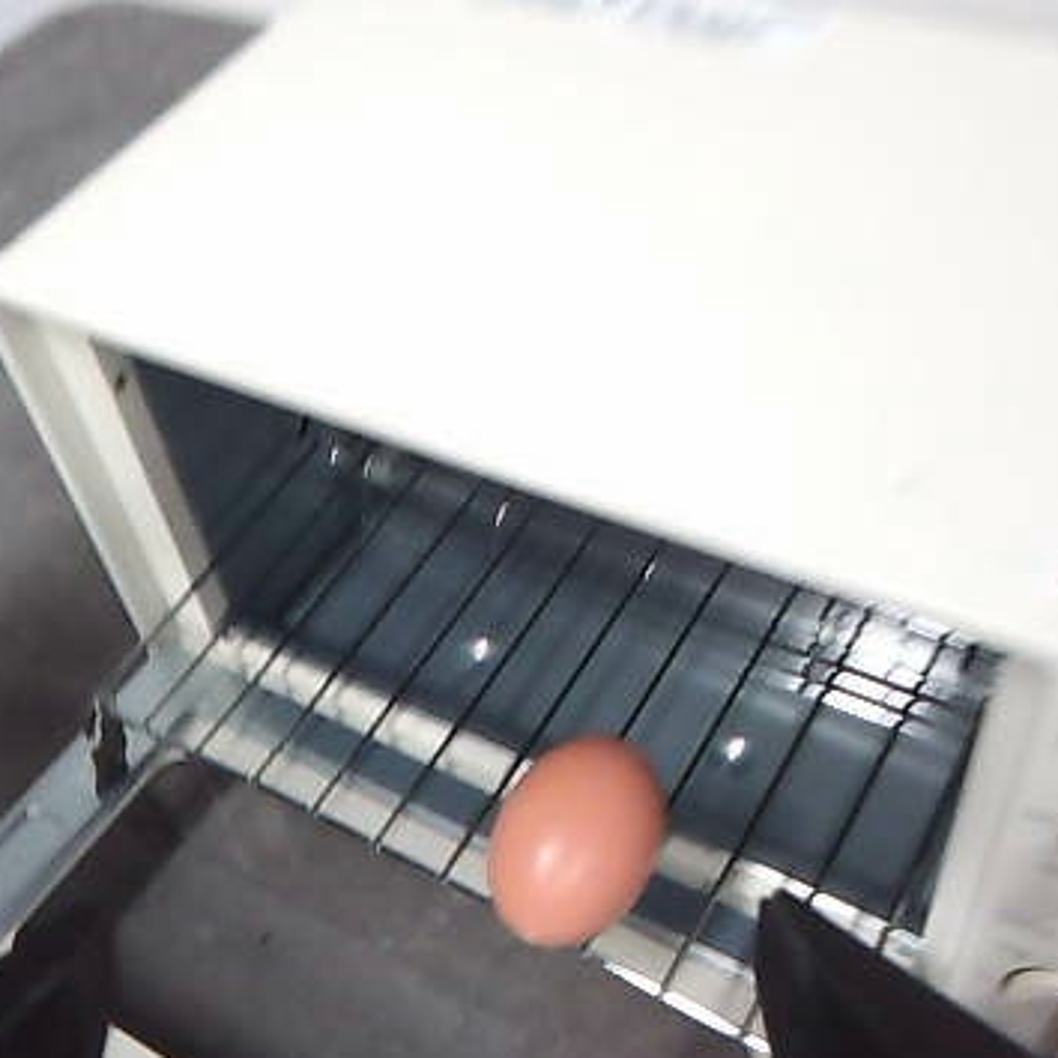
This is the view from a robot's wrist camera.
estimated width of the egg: 4.3 cm.
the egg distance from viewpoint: 35.3 cm.
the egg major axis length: 6.0 cm.
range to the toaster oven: 30.1 cm.
